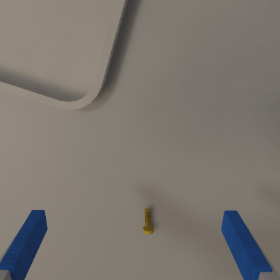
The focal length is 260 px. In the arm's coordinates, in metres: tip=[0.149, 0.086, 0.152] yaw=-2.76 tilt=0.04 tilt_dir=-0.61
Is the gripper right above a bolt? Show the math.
Bolt: at (148, 225)
Where the gripper would land: (136, 150)
Error right in the picture ~ 0.014 m
Error up in the picture ~ -0.081 m
Picture right, in the arm's axes = (cos(yaw), sin(yaw)) = (cos(-2.76), sin(-2.76)) = (-0.928, -0.372)
Picture up, in the arm's axes = (-sin(yaw), cos(yaw)) = (0.372, -0.928)
Move = error right * picture right + error up * picture up = 0.014 * (-0.928, -0.372) + (-0.081) * (0.372, -0.928) = (-0.043, 0.070) m
Target = tip + move = (0.149, 0.086) + (-0.043, 0.070) = (0.106, 0.156) m
Distance to move = sqrt((-0.043)**2 + 0.070**2) = 0.082 m
Lined up (within 0.02 m)? 0.082 >= 0.02, so no
